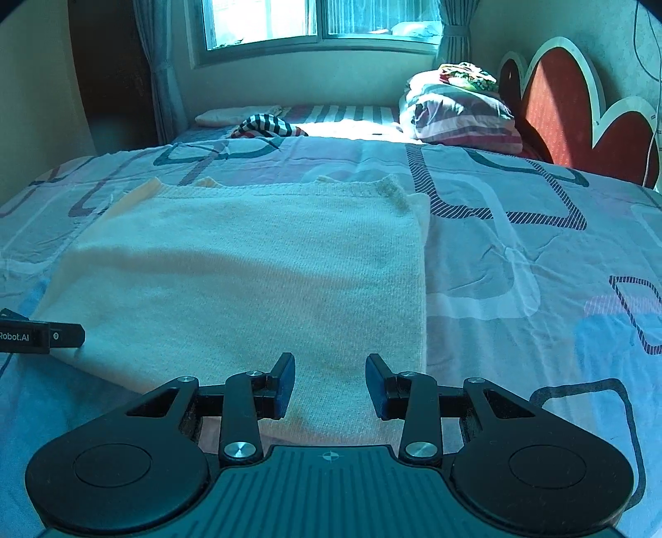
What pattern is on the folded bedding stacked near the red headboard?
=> Striped
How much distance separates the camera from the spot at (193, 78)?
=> Estimated at 1.621 m.
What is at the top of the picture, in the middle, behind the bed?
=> It is a window with light coming through it.
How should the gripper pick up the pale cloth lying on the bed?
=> Pinch an edge or corner gently
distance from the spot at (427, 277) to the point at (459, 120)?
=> About 1.165 m.
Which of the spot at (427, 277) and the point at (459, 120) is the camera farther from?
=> The more distant is the point at (459, 120).
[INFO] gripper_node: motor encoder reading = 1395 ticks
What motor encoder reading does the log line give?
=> 1395 ticks
